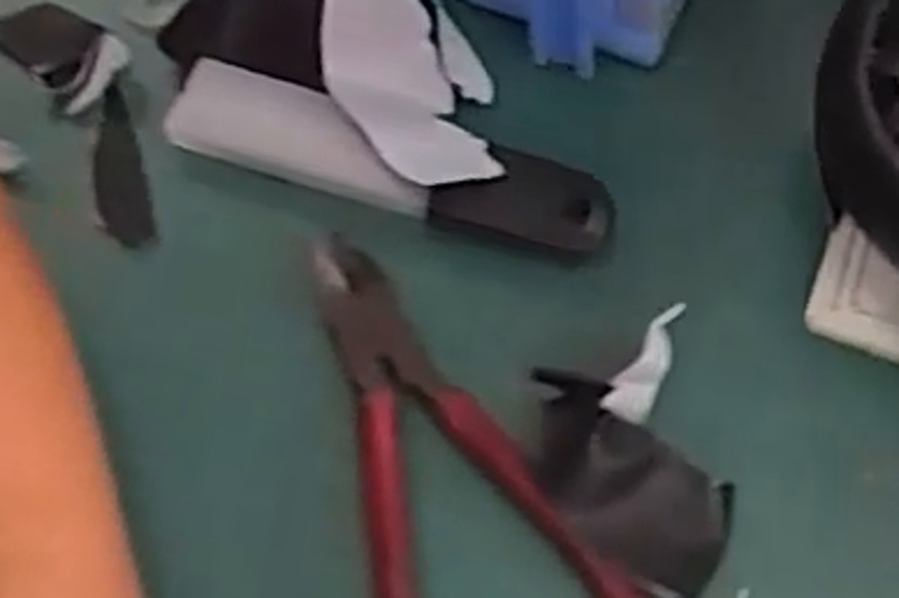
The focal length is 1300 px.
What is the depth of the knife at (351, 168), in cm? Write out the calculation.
Edge pixels: (173, 100), (610, 230)
True span across the view ≈ 12.9 cm
Span in pixels = √((610 - 173)² + (230 - 100)²) = 456 px
Depth = focal length · true span / span in pixels = 1300 · 12.9 / 456 = 36.8 cm
